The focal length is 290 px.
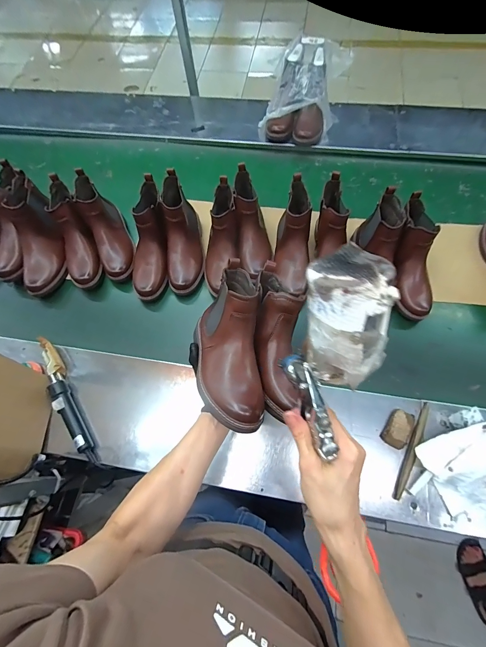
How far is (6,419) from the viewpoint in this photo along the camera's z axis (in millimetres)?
538

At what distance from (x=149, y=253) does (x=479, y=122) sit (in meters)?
1.124

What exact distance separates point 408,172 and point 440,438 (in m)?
0.806

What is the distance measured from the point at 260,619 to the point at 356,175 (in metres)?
1.055

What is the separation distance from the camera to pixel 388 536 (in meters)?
1.188

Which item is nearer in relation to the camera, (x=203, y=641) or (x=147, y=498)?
(x=203, y=641)

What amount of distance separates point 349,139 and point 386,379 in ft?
2.688

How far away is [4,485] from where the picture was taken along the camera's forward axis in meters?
0.496

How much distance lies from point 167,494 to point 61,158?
1.161m

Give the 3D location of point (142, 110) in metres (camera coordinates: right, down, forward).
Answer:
(-0.368, -0.781, 1.074)

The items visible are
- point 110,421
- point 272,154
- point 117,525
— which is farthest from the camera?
point 272,154

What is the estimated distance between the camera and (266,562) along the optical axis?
1.188 feet

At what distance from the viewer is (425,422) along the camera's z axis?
59.3cm

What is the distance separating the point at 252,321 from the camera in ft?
1.481

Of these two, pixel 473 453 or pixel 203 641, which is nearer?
pixel 203 641

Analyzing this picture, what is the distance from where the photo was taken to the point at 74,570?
23.0 cm

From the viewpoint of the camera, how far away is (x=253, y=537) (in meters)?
0.405

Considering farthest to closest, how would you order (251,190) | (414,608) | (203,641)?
1. (414,608)
2. (251,190)
3. (203,641)

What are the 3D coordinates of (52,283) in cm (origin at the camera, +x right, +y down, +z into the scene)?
(-52.6, -11.2, 80.8)

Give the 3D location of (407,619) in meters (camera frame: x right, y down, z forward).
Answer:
(0.615, 1.107, 1.093)

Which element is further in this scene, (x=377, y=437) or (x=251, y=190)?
(x=251, y=190)

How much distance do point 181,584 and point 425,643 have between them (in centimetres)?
149.0

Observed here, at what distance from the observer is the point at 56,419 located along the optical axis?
26.43 inches
